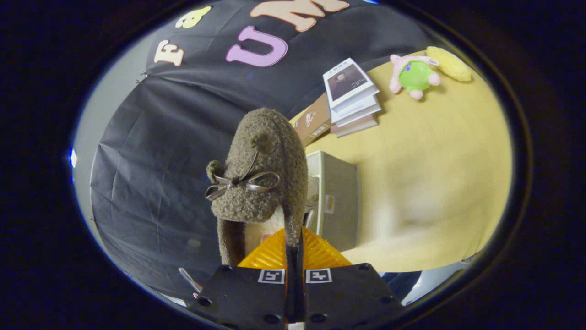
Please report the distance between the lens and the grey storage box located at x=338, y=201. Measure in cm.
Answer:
Its depth is about 32.0 cm.
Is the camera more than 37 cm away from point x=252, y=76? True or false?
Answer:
true
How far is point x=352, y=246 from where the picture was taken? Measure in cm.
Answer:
That's 32.5 cm.
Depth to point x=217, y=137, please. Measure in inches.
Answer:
About 32.0 in.
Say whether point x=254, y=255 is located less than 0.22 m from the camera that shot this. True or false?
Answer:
true
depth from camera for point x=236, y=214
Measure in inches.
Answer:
It's about 4.4 in away.
